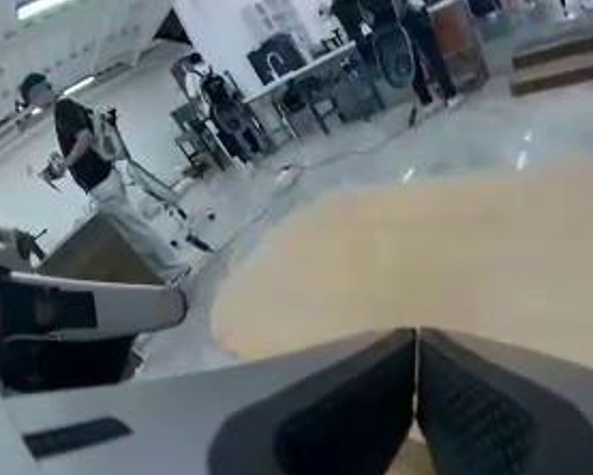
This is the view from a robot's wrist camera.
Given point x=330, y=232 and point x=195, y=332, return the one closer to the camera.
Point x=330, y=232.
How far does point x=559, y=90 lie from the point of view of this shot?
1.36 metres.
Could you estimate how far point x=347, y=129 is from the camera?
3.19 metres.
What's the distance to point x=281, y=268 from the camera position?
0.78 metres.
